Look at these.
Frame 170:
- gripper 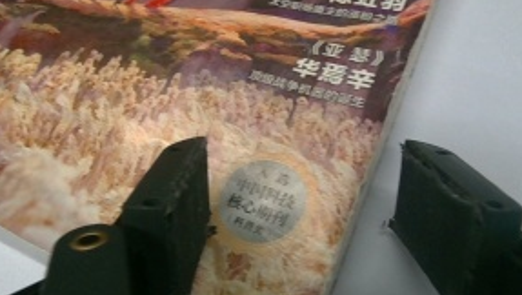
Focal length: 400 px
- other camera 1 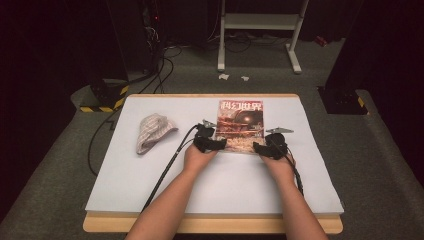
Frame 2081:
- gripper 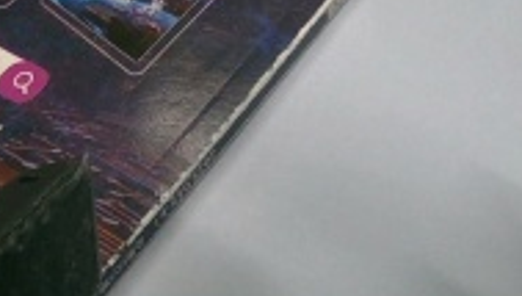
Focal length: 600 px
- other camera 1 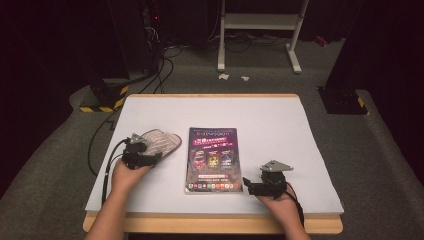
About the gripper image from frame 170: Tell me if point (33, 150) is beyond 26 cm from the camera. Nope
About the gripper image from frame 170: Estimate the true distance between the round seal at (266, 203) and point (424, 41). About 8.1 cm apart.
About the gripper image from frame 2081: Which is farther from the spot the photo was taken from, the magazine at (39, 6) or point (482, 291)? The magazine at (39, 6) is the farther one.
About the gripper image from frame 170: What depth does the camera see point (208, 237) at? Close to 9.7 cm.
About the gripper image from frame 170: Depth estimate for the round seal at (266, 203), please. Roughly 10.6 cm.
